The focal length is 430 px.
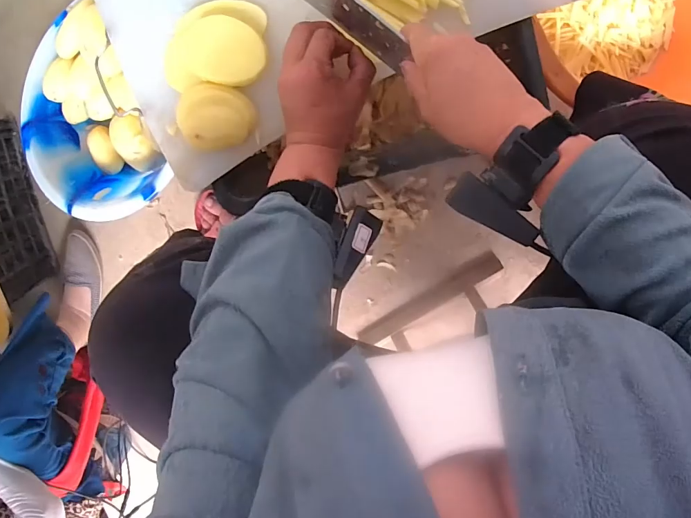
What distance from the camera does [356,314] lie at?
30.10 inches

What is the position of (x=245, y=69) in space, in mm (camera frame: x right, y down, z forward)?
(-104, -180, 375)

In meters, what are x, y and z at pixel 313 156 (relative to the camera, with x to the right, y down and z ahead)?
(-0.030, -0.087, 0.357)

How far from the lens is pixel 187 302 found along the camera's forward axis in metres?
0.303

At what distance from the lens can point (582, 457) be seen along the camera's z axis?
13.0 cm

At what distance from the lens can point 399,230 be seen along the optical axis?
71.8cm

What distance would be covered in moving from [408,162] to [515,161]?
0.629ft

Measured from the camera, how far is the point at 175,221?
73.0cm

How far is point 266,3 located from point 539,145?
0.308 m

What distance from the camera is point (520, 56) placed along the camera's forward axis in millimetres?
384

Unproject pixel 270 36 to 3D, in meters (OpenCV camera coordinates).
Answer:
(-0.085, -0.218, 0.378)

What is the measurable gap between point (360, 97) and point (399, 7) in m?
0.107

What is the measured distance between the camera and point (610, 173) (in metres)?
0.224

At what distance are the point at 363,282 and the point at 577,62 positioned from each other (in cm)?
54.4

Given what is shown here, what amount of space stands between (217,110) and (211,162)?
54 millimetres

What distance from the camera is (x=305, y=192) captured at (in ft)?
1.102

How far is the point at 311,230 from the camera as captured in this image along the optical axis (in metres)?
0.316
